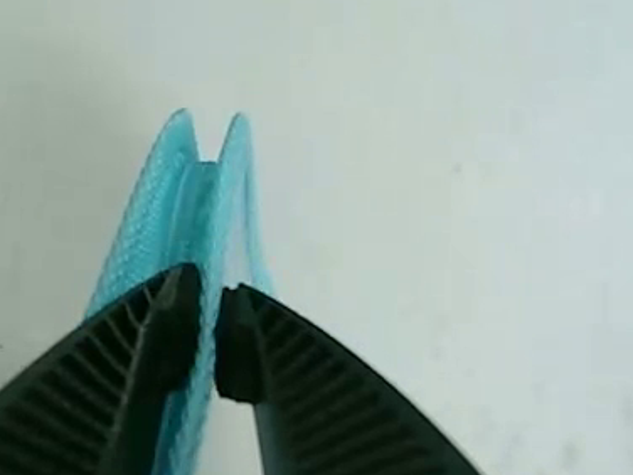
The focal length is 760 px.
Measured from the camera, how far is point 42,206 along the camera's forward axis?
28.4cm

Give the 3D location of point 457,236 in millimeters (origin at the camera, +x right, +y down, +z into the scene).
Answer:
(51, -1, 288)

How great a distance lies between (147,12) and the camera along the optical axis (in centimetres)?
28.9

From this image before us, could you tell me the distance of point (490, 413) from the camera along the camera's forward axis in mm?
285

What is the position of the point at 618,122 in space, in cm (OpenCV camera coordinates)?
(10.9, -4.2, 29.1)

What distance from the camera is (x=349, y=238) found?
0.286m

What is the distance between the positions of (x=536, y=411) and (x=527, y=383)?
1.0 cm

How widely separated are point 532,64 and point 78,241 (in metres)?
0.183

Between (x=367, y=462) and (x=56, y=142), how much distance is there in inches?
9.02

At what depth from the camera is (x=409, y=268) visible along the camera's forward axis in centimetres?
28.6

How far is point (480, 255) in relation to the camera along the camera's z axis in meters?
0.288

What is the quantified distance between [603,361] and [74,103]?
0.706 ft

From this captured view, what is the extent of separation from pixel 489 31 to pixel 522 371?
0.125 m

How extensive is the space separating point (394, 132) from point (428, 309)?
0.066 metres

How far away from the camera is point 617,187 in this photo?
0.291 m

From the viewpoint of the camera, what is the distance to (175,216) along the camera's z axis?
18.1cm

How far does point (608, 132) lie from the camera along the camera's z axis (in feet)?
0.956

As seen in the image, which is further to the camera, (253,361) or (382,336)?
(382,336)

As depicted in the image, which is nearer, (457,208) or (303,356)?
(303,356)

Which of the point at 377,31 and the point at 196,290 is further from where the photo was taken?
the point at 377,31

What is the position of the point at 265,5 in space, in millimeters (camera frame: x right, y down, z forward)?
(-19, -90, 290)
